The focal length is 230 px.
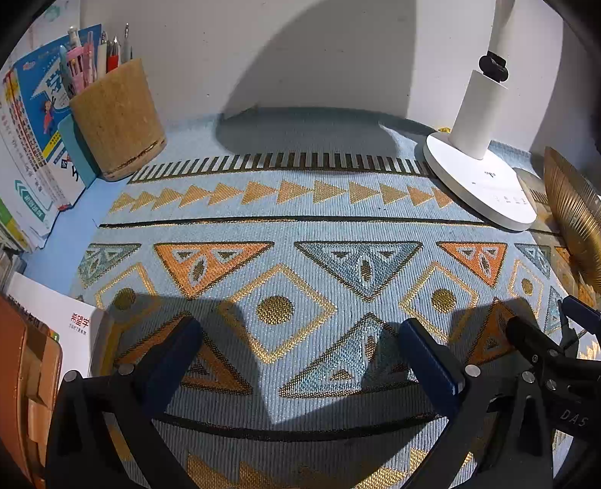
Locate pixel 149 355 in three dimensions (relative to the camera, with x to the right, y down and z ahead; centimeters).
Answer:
(-5.5, 4.0, 6.6)

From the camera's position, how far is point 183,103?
235mm

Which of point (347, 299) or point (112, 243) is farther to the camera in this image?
point (112, 243)

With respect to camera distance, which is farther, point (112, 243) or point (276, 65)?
point (276, 65)

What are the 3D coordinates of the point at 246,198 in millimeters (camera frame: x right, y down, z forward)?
(-40, -34, 169)

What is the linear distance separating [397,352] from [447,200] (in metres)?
0.143

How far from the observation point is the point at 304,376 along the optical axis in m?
0.096

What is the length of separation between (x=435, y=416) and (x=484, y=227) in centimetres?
15.7

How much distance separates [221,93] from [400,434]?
1.137 ft

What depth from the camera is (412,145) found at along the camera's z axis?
0.231 m

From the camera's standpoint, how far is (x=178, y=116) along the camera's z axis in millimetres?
248

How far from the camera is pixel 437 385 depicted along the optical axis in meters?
0.063

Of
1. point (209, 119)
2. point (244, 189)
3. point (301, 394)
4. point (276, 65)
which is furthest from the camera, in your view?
point (209, 119)

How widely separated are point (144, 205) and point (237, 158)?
95mm

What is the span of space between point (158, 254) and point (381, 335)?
146 millimetres

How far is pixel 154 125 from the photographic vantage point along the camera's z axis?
0.200 meters

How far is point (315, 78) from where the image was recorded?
0.726 ft

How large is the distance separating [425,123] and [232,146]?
24.6cm

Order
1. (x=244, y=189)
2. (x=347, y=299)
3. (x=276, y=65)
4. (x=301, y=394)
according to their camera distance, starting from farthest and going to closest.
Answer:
(x=276, y=65) > (x=244, y=189) > (x=347, y=299) > (x=301, y=394)

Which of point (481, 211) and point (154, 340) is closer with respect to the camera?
point (154, 340)

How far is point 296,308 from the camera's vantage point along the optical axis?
0.118 m

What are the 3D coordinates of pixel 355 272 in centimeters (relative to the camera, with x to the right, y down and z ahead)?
(3.2, 1.6, 13.1)

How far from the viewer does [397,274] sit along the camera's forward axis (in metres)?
0.131
